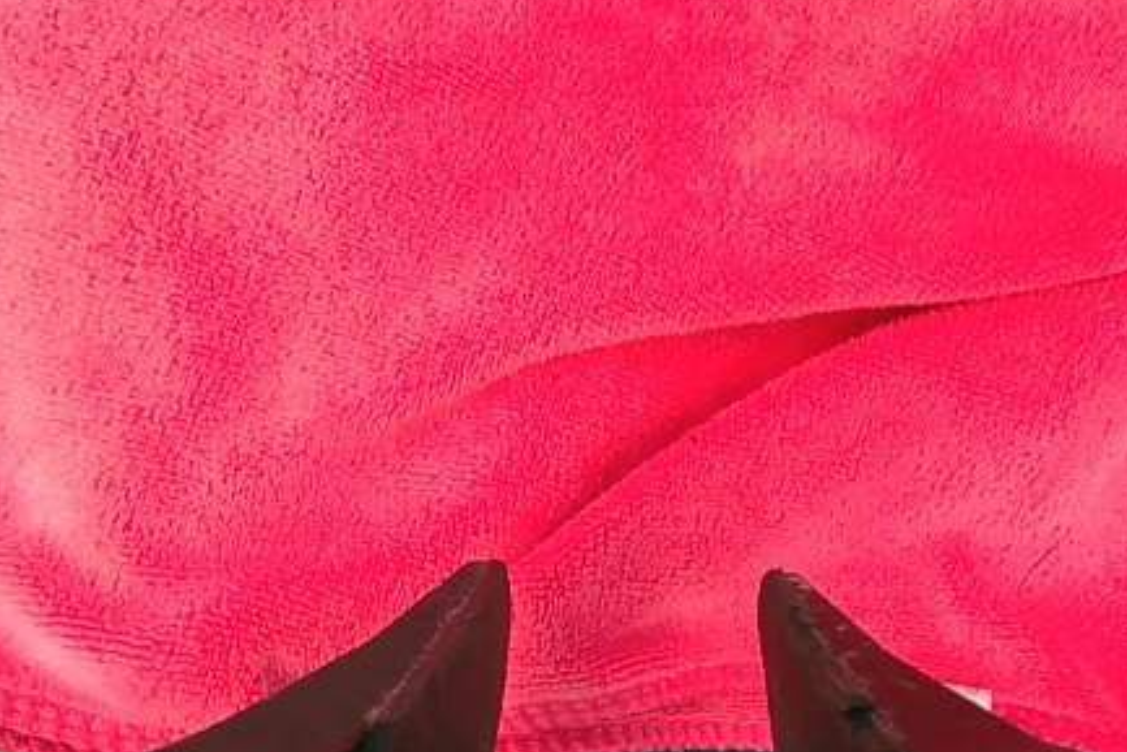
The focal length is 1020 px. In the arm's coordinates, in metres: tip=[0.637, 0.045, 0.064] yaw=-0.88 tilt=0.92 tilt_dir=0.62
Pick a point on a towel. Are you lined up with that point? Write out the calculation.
Towel: at (326, 219)
Spot straight below the gripper: (625, 594)
Error right in the picture ~ -0.047 m
Error up in the picture ~ 0.056 m
Picture right, in the arm's axes = (cos(yaw), sin(yaw)) = (cos(-0.88), sin(-0.88)) = (0.637, -0.771)
Picture up, in the arm's axes = (-sin(yaw), cos(yaw)) = (0.771, 0.637)
Move = error right * picture right + error up * picture up = -0.047 * (0.637, -0.771) + 0.056 * (0.771, 0.637) = (0.013, 0.072) m
Target = tip + move = (0.637, 0.045) + (0.013, 0.072) = (0.650, 0.117) m
Length of the move = sqrt(0.013**2 + 0.072**2) = 0.073 m
Lined up (within 0.02 m)? 0.073 >= 0.02, so no
